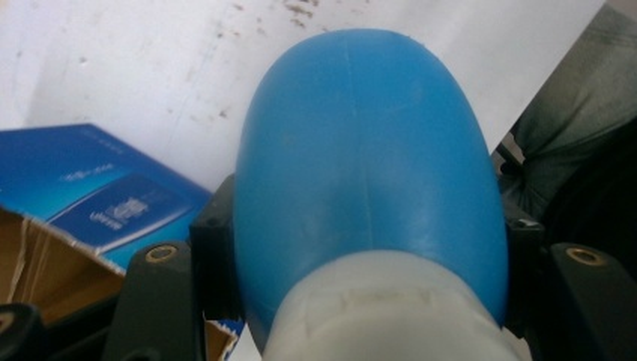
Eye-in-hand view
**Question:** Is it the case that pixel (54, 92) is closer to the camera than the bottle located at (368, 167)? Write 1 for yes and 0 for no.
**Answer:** 0

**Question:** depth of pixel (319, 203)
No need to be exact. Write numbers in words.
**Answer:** seven centimetres

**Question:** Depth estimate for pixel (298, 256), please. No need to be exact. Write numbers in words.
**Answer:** seven centimetres

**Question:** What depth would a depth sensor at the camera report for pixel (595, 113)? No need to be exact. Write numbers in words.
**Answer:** forty-one centimetres

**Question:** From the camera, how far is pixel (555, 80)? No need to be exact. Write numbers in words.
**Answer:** forty-two centimetres

